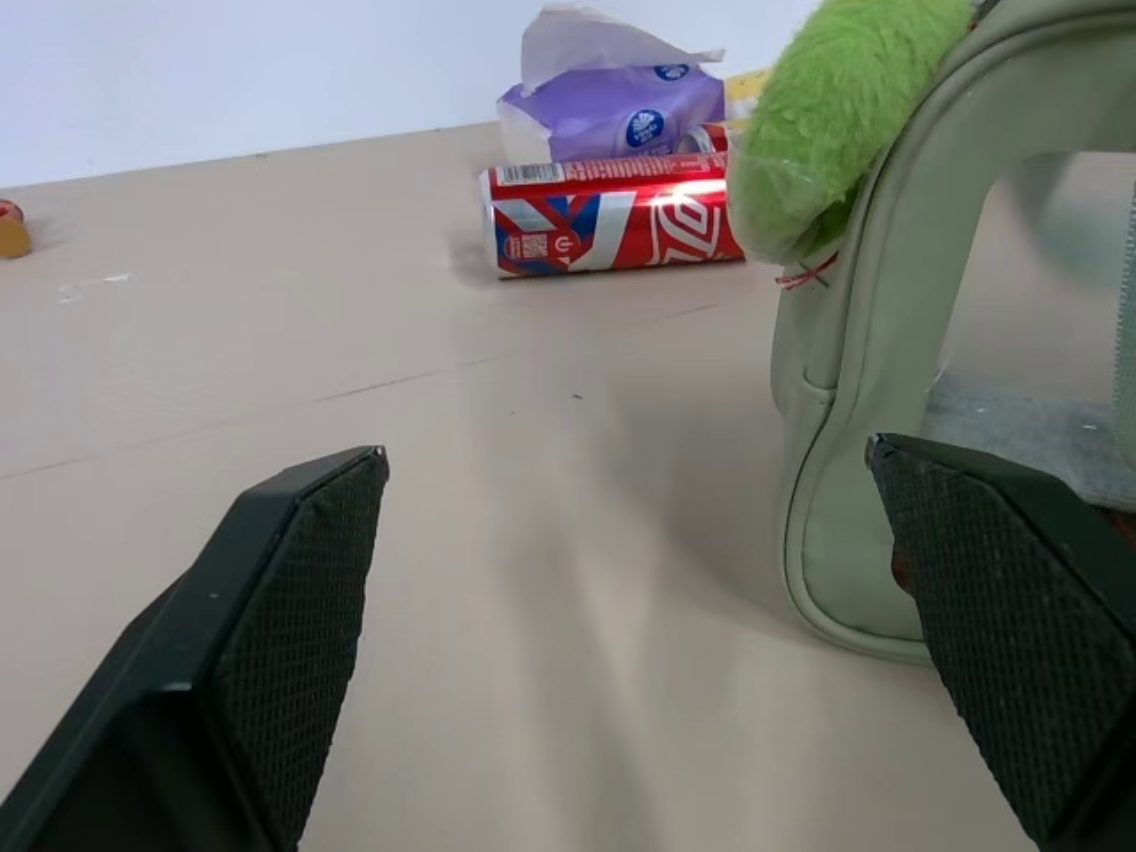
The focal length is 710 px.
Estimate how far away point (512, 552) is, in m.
0.212
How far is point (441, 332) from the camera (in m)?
0.324
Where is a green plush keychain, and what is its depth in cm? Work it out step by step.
Location: (845, 87)
Opposite edges: (772, 73), (888, 145)
Apparent size = √((888 - 772)² + (145 - 73)²) = 137 px
Actual size ≈ 2.4 cm
Distance = focal length × actual size / apparent size = 710 × 2.4 / 137 = 12.4 cm
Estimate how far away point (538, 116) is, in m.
0.405
